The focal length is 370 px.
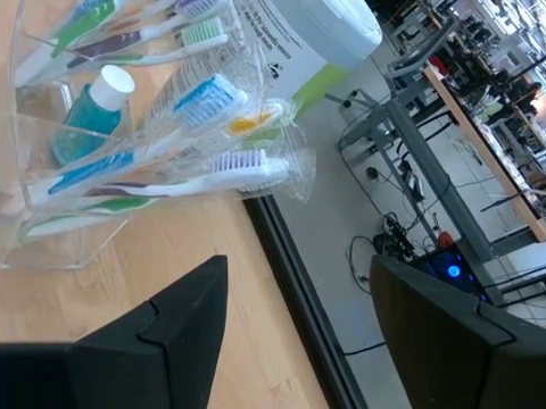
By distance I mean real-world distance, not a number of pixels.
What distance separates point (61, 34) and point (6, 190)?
0.108 m

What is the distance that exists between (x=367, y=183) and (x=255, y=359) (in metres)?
2.619

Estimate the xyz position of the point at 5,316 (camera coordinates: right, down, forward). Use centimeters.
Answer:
(-15.9, 6.6, 21.1)

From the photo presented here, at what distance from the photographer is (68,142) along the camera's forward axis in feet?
0.742

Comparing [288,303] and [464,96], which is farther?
[464,96]

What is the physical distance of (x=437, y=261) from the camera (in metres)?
2.157

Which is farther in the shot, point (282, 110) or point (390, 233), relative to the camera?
point (390, 233)

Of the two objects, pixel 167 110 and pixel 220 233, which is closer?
pixel 167 110

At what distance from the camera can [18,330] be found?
21.2 cm

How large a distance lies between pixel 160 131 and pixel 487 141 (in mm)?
2391

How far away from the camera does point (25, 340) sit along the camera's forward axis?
21.2 centimetres

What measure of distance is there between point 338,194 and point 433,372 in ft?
7.797

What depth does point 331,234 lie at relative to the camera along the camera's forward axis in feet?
6.936

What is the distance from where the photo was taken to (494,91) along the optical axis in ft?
7.601

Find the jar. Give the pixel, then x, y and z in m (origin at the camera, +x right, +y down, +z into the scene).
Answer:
(313,35), at (0.026, -0.110, 0.239)

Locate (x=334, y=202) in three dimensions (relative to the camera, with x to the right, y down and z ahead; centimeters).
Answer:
(38.9, -1.1, 232.9)

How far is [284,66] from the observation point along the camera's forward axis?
255mm

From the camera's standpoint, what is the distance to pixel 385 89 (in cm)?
379.9

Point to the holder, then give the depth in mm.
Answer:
[126, 149], 167 mm
